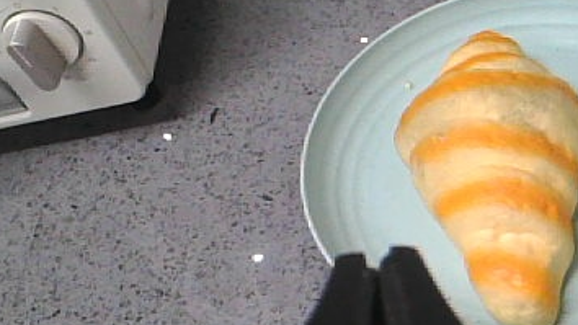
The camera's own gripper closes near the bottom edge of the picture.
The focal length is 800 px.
How far ahead of the fingertips, in the direction they point, is the bread?
195 mm more.
Does reaching the bread mean moving the hand left or right?
Right, judging by the image.
